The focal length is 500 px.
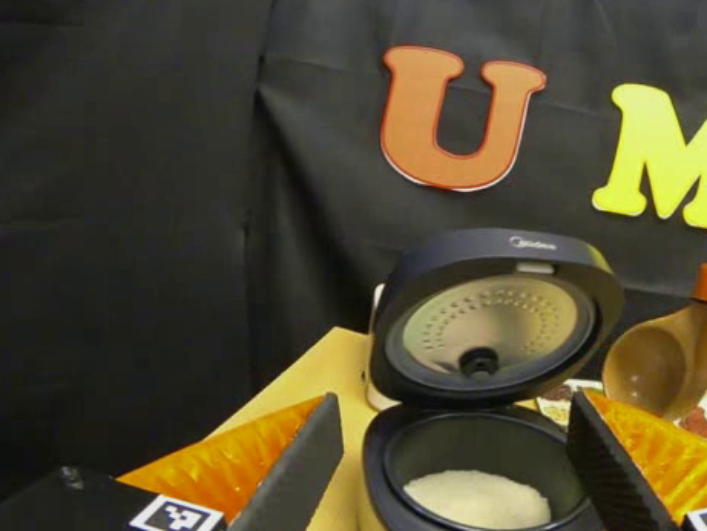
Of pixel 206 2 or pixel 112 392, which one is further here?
pixel 112 392

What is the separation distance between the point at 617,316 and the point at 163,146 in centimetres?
80.7

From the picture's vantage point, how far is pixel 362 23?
2.944 feet

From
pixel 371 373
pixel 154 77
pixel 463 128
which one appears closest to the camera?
pixel 371 373

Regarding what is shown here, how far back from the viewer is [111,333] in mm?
875

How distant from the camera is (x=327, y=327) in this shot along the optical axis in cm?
109.5

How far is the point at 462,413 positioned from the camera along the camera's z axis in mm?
513

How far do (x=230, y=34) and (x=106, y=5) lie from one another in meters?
0.280

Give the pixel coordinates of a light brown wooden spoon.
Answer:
(684, 341)

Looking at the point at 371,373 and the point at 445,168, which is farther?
the point at 445,168

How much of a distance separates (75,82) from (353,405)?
0.733m

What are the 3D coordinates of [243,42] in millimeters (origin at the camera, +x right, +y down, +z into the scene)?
(-249, -492, 885)

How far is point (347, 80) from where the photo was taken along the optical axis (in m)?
0.931

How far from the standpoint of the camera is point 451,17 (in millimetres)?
852

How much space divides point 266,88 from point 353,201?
1.088ft

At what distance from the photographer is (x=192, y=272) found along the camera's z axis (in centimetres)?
98.0

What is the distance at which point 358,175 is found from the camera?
97.3cm

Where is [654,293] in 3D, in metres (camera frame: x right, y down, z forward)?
(0.595, 0.084, 0.854)
